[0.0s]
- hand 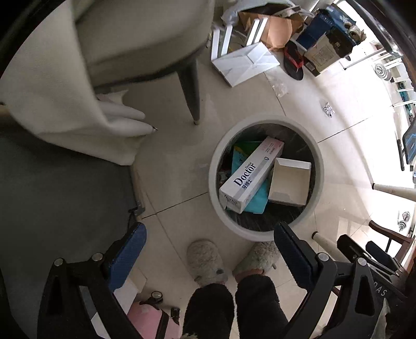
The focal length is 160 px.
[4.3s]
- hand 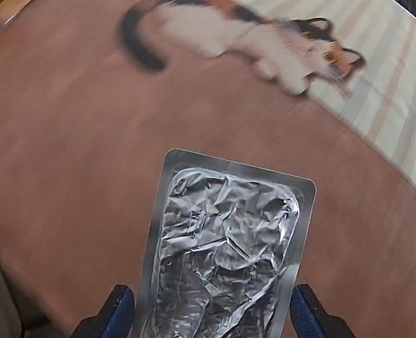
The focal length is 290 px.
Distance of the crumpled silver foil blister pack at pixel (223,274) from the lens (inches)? Approximately 4.3 inches.
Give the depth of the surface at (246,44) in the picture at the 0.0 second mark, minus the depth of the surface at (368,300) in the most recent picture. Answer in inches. 10.6 inches.
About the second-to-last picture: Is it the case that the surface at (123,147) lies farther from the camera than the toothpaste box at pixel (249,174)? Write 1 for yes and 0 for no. 1
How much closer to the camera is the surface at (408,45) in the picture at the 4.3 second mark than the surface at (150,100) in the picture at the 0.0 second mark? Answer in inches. 6.3 inches.
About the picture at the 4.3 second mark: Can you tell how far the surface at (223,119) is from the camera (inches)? Approximately 10.9 inches.
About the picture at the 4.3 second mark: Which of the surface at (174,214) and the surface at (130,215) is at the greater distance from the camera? The surface at (130,215).
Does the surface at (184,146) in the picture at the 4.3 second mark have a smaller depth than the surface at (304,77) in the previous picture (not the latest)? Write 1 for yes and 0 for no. 1
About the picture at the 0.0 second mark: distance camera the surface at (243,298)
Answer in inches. Approximately 15.6 inches.
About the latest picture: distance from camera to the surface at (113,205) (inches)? Approximately 9.4 inches.
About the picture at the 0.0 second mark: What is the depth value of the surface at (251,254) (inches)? Approximately 21.6 inches.
